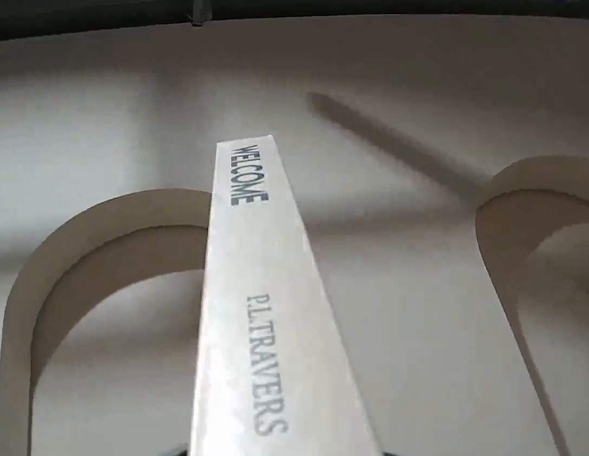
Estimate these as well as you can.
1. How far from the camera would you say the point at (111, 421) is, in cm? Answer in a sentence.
The point at (111, 421) appears at a camera distance of 131.2cm.
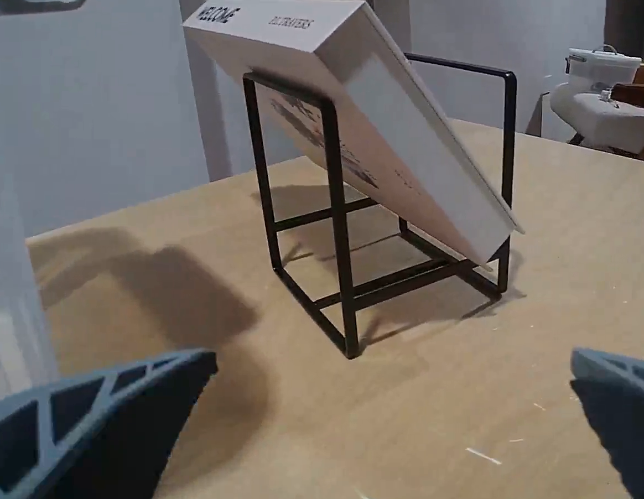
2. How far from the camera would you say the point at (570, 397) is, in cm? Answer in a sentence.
The point at (570, 397) appears at a camera distance of 25.2cm.
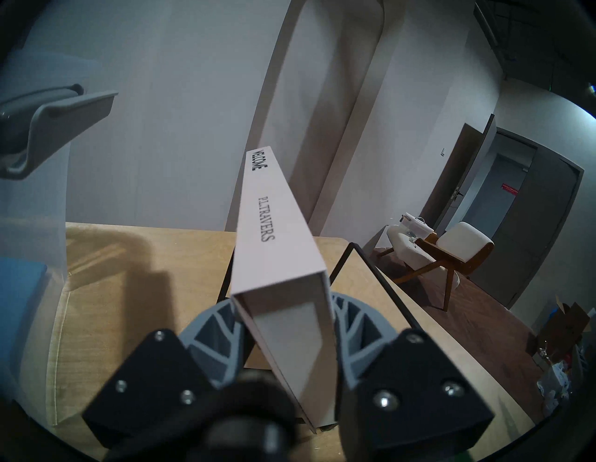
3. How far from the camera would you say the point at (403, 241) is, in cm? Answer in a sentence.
The point at (403, 241) appears at a camera distance of 198.8cm.
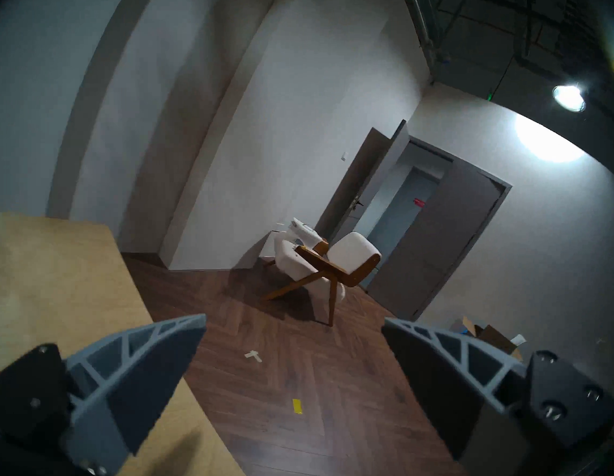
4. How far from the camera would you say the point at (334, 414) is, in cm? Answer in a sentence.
The point at (334, 414) appears at a camera distance of 135.6cm.
